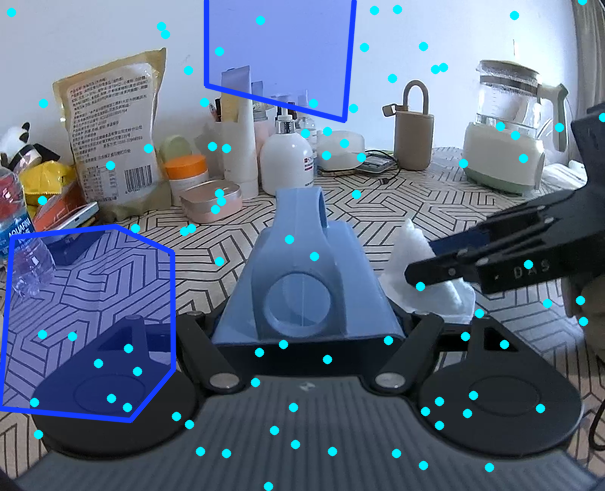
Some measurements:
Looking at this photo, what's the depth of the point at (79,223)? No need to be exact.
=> I'd estimate 272mm.
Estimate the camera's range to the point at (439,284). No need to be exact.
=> Depth: 178mm.
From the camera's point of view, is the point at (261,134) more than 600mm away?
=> No.
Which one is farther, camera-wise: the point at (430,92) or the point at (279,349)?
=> That would be the point at (430,92).
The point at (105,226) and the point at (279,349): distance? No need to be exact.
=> It's about 373mm.
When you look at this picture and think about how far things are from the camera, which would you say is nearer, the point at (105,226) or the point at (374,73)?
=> The point at (105,226) is in front.
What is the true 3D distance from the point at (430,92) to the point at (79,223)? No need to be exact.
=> My estimate is 800mm.
